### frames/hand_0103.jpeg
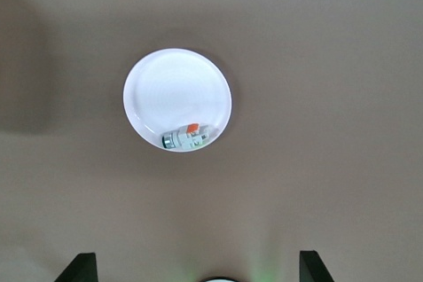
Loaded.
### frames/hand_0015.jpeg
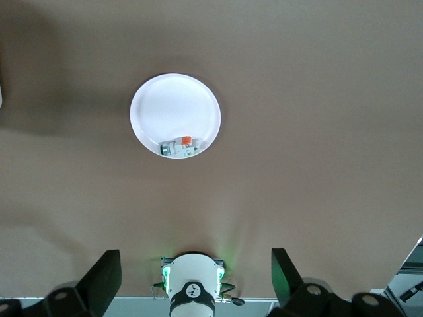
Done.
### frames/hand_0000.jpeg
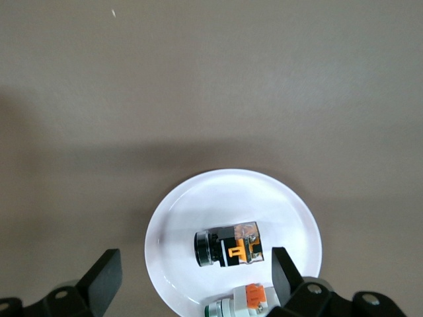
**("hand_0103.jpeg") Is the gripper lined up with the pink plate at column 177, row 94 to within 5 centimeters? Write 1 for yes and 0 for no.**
0

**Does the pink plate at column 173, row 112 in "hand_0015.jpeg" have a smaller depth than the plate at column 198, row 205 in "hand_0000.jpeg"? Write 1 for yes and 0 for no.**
0

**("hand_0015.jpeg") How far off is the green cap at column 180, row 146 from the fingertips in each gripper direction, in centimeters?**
5.5 centimeters to the left, 4.4 centimeters up and 38.3 centimeters forward

